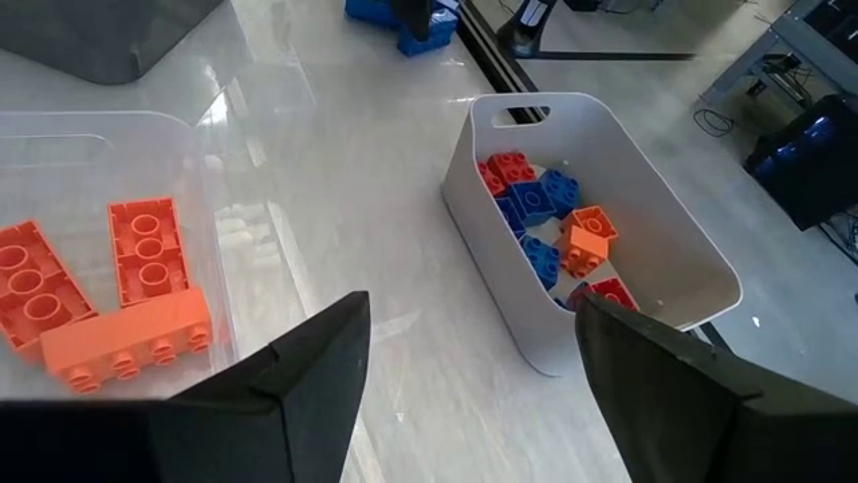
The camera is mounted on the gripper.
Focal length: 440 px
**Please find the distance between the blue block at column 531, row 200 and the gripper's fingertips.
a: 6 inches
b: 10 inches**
b

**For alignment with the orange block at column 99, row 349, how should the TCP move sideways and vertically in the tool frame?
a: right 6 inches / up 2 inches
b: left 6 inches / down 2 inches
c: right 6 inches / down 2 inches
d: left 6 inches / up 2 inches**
b

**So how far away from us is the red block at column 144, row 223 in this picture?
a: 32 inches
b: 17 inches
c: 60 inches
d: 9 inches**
d

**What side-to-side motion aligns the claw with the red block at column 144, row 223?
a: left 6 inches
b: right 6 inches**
a

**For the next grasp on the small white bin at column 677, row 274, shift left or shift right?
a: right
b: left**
a

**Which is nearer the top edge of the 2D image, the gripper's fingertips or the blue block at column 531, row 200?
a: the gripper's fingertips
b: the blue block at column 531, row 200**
b

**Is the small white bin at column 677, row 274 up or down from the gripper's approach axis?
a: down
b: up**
a

